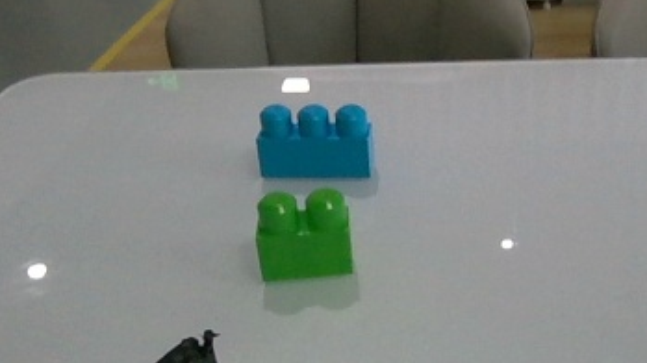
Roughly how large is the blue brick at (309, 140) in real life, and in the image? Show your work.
True span ≈ 9.6 cm
Edge pixels: (256, 140), (371, 140)
Span in pixels = 371 - 256 = 115 px
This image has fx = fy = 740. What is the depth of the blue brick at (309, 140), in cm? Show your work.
Depth = focal length × true span / span in pixels = 740 × 9.6 / 115 = 61.8 cm
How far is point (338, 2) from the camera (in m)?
1.042
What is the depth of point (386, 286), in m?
0.515
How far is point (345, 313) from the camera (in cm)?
49.0
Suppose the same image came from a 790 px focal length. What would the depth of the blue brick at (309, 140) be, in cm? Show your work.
Depth = focal length × true span / span in pixels = 790 × 9.6 / 115 = 65.9 cm
